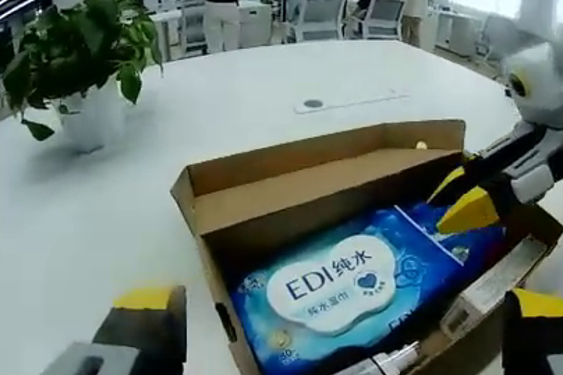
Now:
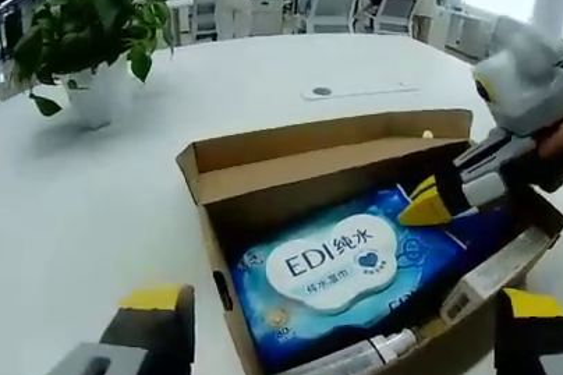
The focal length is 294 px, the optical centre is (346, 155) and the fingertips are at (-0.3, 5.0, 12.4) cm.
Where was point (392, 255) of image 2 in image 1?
[391, 275]
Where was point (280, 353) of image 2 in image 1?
[285, 374]
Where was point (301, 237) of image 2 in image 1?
[300, 261]
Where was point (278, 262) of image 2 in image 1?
[278, 286]
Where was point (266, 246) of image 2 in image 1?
[266, 270]
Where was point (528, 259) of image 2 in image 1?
[526, 270]
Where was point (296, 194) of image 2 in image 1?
[292, 219]
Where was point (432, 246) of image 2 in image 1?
[430, 263]
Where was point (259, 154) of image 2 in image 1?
[254, 174]
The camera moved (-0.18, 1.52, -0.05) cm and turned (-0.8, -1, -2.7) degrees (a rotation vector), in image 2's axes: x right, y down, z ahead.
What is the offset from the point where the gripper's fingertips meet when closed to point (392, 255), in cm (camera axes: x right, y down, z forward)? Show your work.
Match in image 1: (391, 275)
Lens distortion: too large to triangulate
Estimated depth ≈ 22.4 cm
Right of the camera ≈ 3.7 cm
Down from the camera ≈ 7.9 cm
Offset = (right, down, depth) - fingertips = (3.7, 7.9, 22.4) - (-0.3, 5.0, 12.4) = (4.0, 2.9, 10.0) cm
Between the fingers? no
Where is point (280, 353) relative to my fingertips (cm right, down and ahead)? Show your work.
Match in image 1: (285, 374)
Lens distortion: too large to triangulate
Estimated depth ≈ 16.3 cm
Right of the camera ≈ -4.5 cm
Down from the camera ≈ 13.3 cm
Offset = (right, down, depth) - fingertips = (-4.5, 13.3, 16.3) - (-0.3, 5.0, 12.4) = (-4.2, 8.3, 3.9) cm
Between the fingers? no
